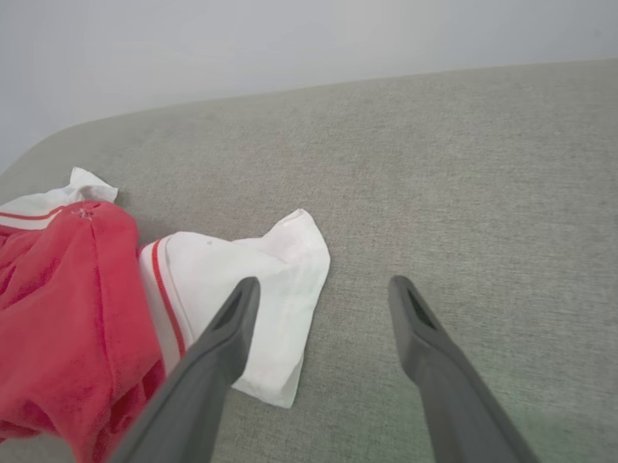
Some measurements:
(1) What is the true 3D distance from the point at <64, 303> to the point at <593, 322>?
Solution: 24 cm
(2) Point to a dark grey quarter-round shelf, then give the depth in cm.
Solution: not visible
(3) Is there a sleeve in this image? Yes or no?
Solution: yes
